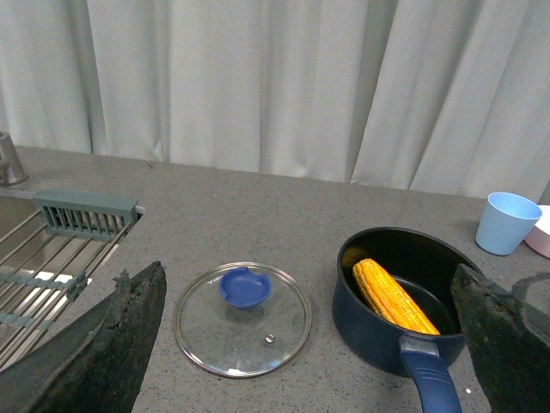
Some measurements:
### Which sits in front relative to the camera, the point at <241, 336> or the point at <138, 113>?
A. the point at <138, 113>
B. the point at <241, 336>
B

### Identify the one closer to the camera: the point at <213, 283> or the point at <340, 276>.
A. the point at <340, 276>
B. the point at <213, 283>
A

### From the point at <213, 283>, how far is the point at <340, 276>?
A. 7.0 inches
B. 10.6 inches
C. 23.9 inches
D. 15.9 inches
A

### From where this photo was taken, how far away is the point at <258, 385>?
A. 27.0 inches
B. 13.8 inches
B

